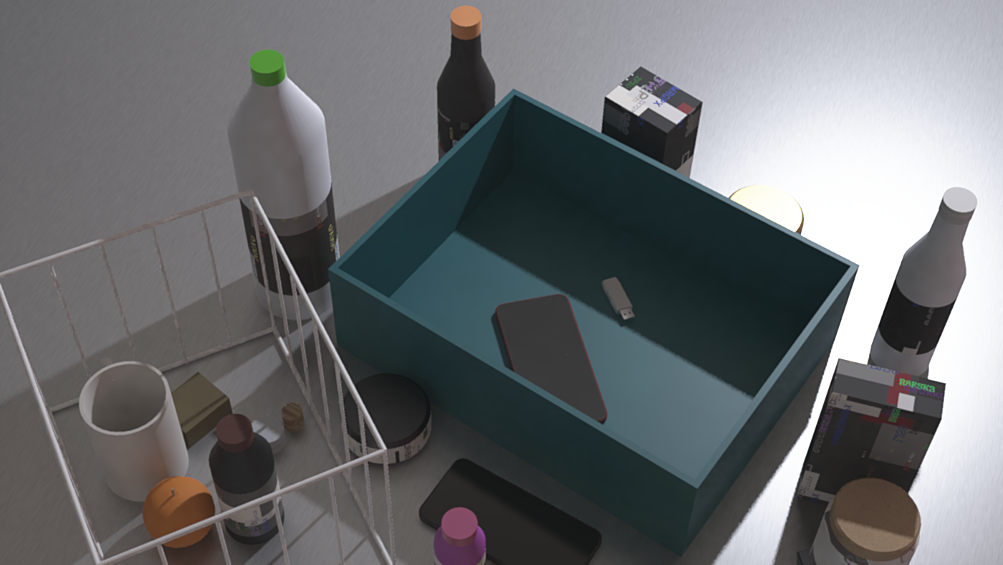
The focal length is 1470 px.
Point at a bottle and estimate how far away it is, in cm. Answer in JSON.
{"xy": [459, 539], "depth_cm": 121.7}
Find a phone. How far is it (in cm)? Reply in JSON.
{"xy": [551, 351], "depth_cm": 145.0}
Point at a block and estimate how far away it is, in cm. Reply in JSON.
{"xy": [199, 408], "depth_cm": 138.3}
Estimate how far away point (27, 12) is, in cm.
176.5
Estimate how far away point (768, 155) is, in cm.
163.7
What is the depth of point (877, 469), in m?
1.293
